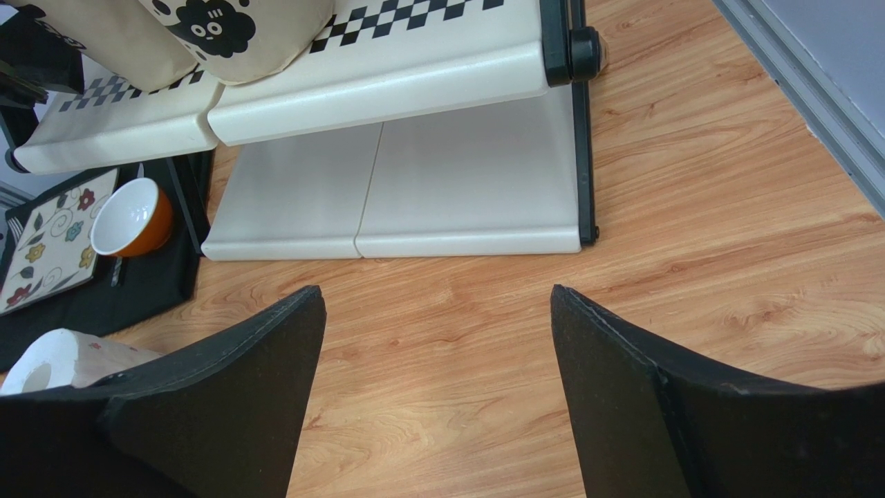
Turning the camera which way, right or left, would fail to move the small bowl @ [130, 232] toward the centre of the frame? Return JSON.
=> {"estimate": "right"}
Tapping the white roll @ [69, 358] on its right edge sends it which way, toward the centre or away from the centre of the image? Return JSON.
=> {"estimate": "away from the centre"}
